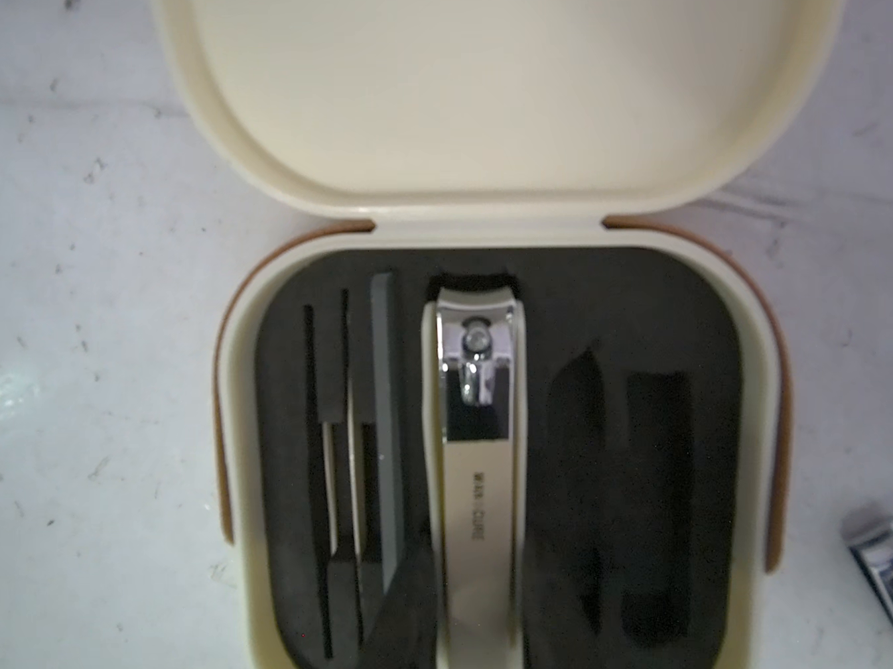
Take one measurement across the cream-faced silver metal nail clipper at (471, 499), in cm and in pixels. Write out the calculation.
Real span ~ 1.8 cm
Edge pixels: (430, 500), (524, 499)
Span in the image = sqrt((524 - 430)**2 + (500 - 499)**2) = 94 px
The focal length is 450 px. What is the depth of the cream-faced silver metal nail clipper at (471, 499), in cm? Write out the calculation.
Depth = focal length * real span / span in the image = 450 * 1.8 / 94 = 8.6 cm
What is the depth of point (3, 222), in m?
0.107
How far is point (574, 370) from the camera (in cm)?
9.0
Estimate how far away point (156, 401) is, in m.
0.111
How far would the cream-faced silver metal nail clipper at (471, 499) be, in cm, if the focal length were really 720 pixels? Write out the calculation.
Depth = focal length * real span / span in the image = 720 * 1.8 / 94 = 13.8 cm
